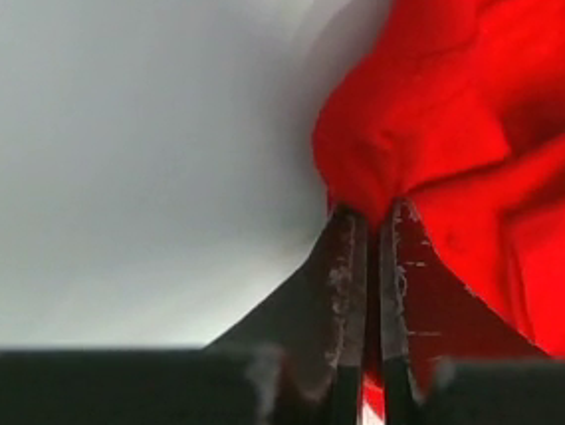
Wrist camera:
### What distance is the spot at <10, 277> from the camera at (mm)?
approx. 132 millimetres

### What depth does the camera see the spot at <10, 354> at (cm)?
approx. 3.8 centimetres

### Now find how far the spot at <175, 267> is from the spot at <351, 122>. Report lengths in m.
approx. 0.042 metres

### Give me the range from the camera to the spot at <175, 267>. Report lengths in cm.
approx. 14.6 centimetres

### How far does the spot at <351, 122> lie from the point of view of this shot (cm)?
approx. 14.5 centimetres

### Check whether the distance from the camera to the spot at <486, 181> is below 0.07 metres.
no

